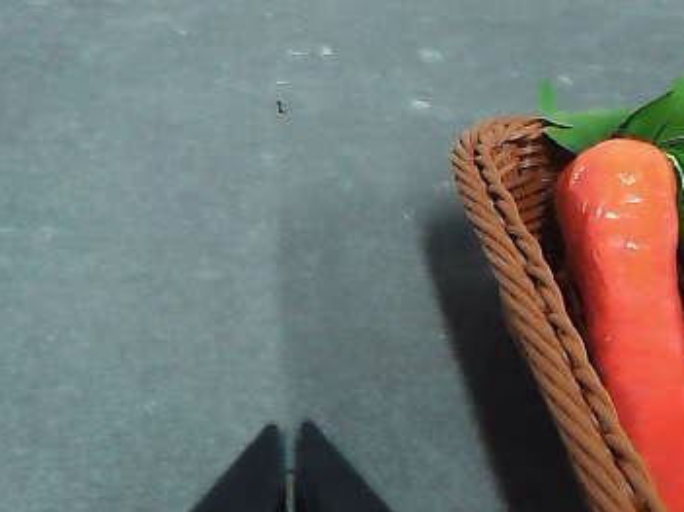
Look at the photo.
Q1. How far does the camera sit from the spot at [488, 304]? In cm, please. Don't use digits.
A1. Thirty-five centimetres.

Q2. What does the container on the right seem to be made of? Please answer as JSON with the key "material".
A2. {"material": "woven wicker or wicker-like plastic"}

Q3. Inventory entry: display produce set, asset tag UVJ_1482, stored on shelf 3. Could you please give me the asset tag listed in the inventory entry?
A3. UVJ_1482

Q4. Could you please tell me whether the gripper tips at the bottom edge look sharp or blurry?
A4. Somewhat blurry

Q5. From the camera, how far is the spot at [252, 176]? In cm, please. Don't use digits.
A5. Forty-two centimetres.

Q6. Camera-to-red-orange carrot seen at [628, 314] range? In cm, please. Don't use digits.
A6. Twenty-eight centimetres.

Q7. Find the depth of the spot at [460, 462]. In cm, please. Don't use digits.
A7. Twenty-eight centimetres.

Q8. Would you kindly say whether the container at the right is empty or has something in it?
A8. It has something in it

